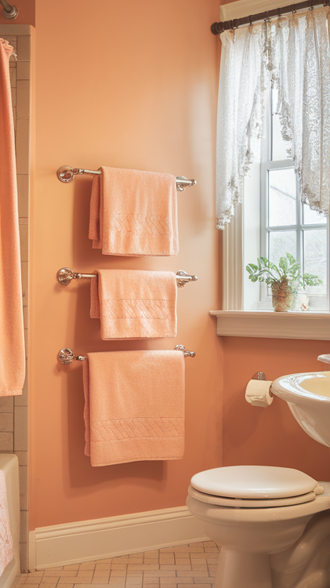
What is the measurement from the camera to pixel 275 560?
1.97 m

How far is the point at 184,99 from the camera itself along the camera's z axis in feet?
8.59

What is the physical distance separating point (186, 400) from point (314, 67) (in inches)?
55.6

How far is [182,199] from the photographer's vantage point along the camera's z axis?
261 centimetres

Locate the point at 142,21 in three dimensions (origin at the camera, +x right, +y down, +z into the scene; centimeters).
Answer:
(-9, -110, 254)

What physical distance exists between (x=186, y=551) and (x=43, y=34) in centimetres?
211

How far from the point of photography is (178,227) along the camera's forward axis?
8.48 feet

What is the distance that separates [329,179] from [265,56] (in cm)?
60

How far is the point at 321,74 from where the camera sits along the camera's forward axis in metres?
2.40

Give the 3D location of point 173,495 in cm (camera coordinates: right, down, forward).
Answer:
(4, 86, 256)

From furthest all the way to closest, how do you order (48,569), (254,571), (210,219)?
(210,219) → (48,569) → (254,571)

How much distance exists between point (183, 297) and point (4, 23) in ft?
4.07

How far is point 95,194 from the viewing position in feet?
7.66

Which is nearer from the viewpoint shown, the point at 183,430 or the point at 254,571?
the point at 254,571

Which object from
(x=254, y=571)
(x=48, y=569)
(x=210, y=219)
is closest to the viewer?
(x=254, y=571)

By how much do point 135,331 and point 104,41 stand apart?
45.1 inches

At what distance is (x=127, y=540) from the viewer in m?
2.43

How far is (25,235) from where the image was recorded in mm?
2248

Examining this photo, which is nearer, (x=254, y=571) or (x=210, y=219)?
(x=254, y=571)

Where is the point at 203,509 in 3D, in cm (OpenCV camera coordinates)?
(12, 67, 187)

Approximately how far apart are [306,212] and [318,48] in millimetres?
630

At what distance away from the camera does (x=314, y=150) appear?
239 cm
